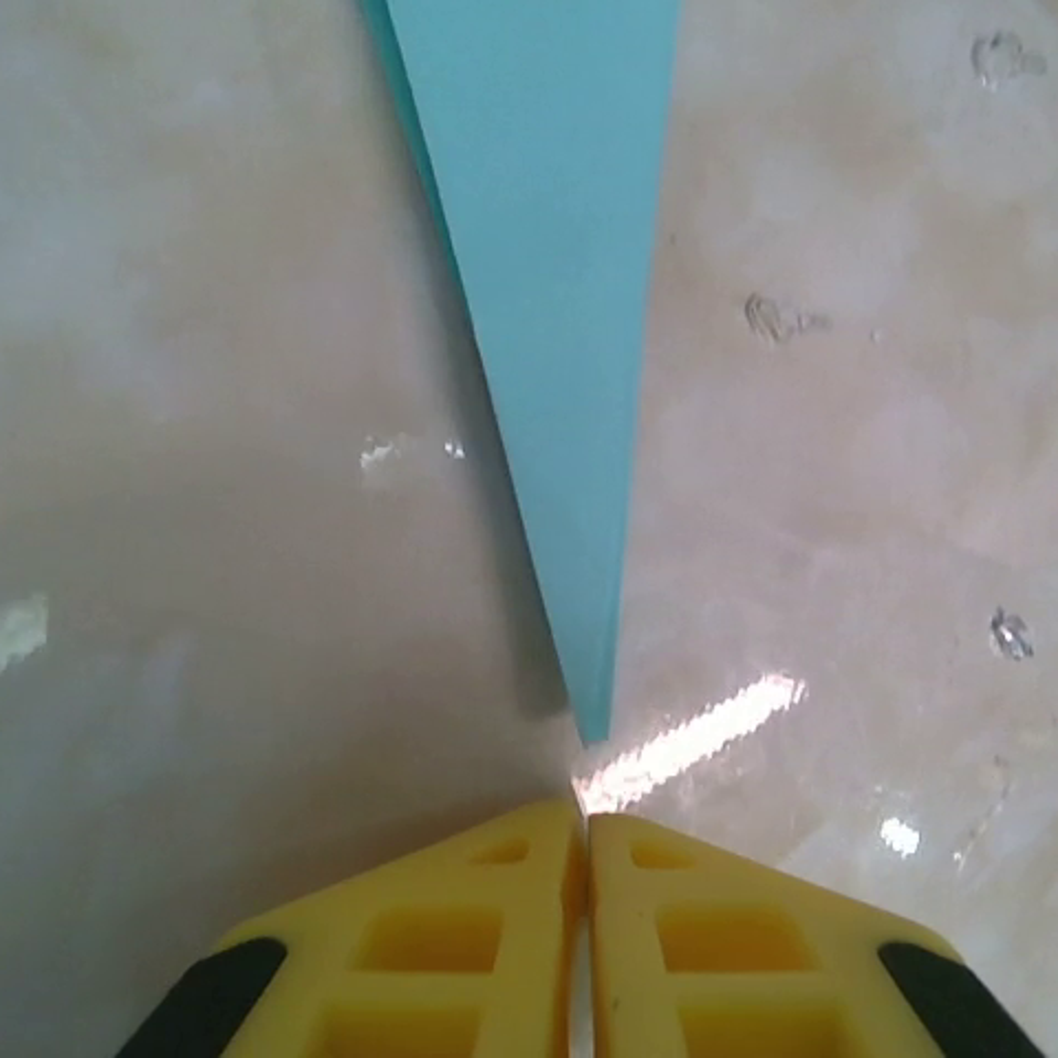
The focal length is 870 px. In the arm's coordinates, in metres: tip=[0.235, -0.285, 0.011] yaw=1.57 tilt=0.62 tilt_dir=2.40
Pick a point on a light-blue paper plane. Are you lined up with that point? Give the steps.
Light-blue paper plane: pixel (532, 100)
Where the gripper would land if lowered straight down: (577, 849)
Offset right in the picture: about -0.005 m
Offset up in the picture: about 0.081 m
Picture right, in the arm's axes = (cos(yaw), sin(yaw)) = (cos(1.57), sin(1.57)) = (0.001, 1.000)
Picture up, in the arm's axes = (-sin(yaw), cos(yaw)) = (-1.000, 0.001)
Move = offset right * picture right + offset up * picture up = -0.005 * (0.001, 1.000) + 0.081 * (-1.000, 0.001) = (-0.081, -0.005) m
Target = tip + move = (0.235, -0.285) + (-0.081, -0.005) = (0.154, -0.290) m
Distance to move = sqrt((-0.081)^2 + (-0.005)^2) = 0.081 m
Lined up (within 0.02 m)? 0.081 >= 0.02, so no
